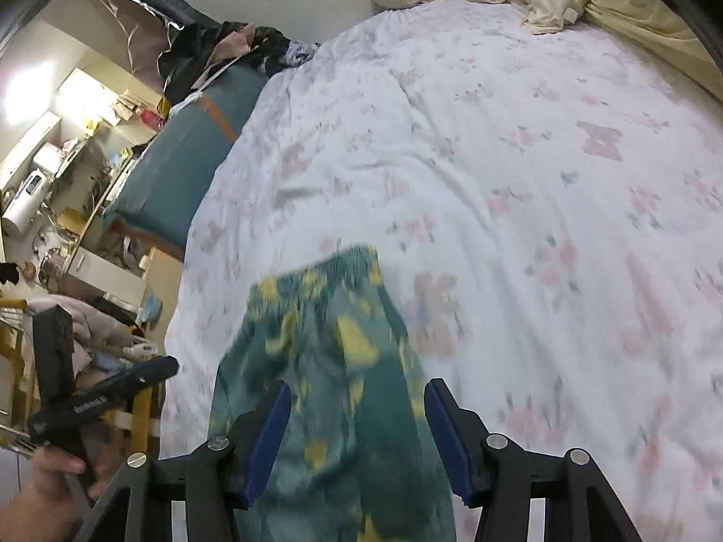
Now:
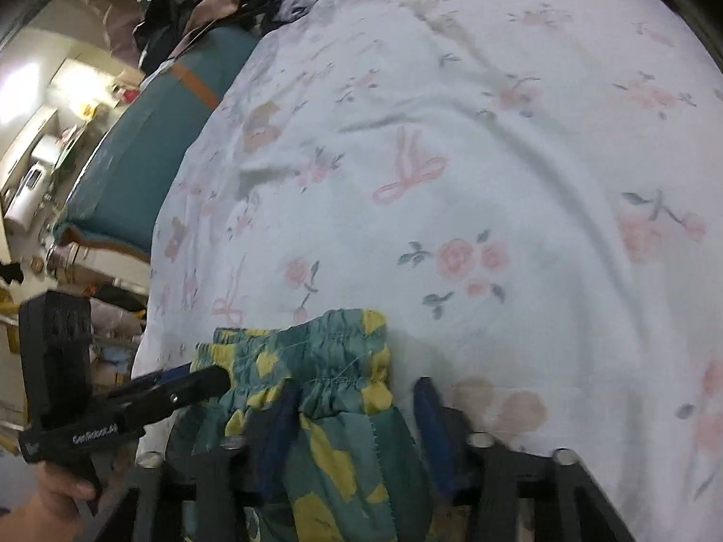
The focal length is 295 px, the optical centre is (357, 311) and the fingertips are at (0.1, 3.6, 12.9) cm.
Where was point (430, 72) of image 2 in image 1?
[405, 135]
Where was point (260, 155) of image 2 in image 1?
[294, 180]
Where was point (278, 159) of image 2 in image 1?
[308, 183]
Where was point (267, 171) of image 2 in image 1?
[300, 190]
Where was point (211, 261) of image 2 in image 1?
[253, 249]
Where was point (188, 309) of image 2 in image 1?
[232, 282]
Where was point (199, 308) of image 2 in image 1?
[244, 280]
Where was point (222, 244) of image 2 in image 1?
[263, 236]
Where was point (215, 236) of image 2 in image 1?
[256, 232]
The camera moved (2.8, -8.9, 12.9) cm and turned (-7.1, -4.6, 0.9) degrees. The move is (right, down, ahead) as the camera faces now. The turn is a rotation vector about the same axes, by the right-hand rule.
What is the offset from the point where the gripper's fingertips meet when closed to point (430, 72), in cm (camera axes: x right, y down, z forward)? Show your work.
Match in image 1: (405, 135)
Lens distortion: too large to triangulate
Depth by eye ≈ 15.7 cm
Right of the camera ≈ 5.3 cm
Down from the camera ≈ -17.4 cm
From the fingertips = (right, down, depth) − fingertips = (5.3, -17.4, 15.7) − (0.1, 3.6, 12.9) = (5.2, -21.0, 2.8) cm
Between the fingers? no
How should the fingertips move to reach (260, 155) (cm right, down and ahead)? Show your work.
Match in image 1: (294, 180)
Lens distortion: too large to triangulate
Depth by eye ≈ 25.5 cm
Right of the camera ≈ -9.8 cm
Down from the camera ≈ -15.7 cm
From the fingertips = (right, down, depth) − fingertips = (-9.8, -15.7, 25.5) − (0.1, 3.6, 12.9) = (-9.9, -19.3, 12.6) cm
Between the fingers? no
